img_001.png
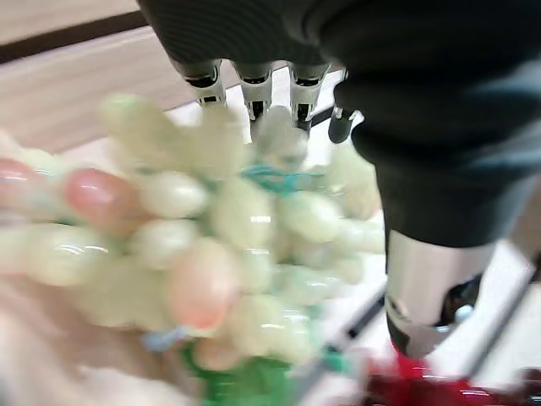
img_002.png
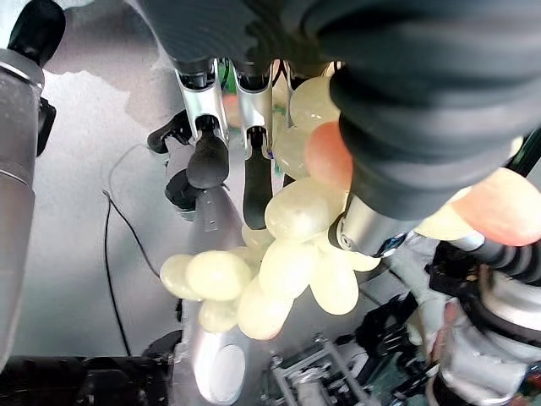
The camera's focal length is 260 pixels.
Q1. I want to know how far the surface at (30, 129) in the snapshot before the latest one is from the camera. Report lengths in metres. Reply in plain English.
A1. By my estimate, the surface at (30, 129) in the snapshot before the latest one is 0.150m from the camera.

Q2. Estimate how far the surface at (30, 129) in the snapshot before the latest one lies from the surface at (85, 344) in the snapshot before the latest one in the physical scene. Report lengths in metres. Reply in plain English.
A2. The real-world distance between the surface at (85, 344) in the snapshot before the latest one and the surface at (30, 129) in the snapshot before the latest one is approximately 0.126m.

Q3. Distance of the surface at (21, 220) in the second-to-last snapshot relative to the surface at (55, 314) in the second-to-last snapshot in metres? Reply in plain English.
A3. Between the surface at (55, 314) in the second-to-last snapshot and the surface at (21, 220) in the second-to-last snapshot, the distance is 0.044m.

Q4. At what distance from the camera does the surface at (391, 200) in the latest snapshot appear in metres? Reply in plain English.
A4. The camera sees the surface at (391, 200) in the latest snapshot at a depth of 0.068m.

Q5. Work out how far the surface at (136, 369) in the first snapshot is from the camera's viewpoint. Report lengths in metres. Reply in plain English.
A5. The surface at (136, 369) in the first snapshot sits 0.128m from the camera.

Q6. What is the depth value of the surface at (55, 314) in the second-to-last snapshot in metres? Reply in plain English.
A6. The range from the camera to the surface at (55, 314) in the second-to-last snapshot is 0.116m.

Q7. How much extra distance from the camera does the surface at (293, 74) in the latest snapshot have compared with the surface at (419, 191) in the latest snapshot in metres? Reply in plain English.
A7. The distance from the camera to the surface at (293, 74) in the latest snapshot exceeds that to the surface at (419, 191) in the latest snapshot by 0.051m.

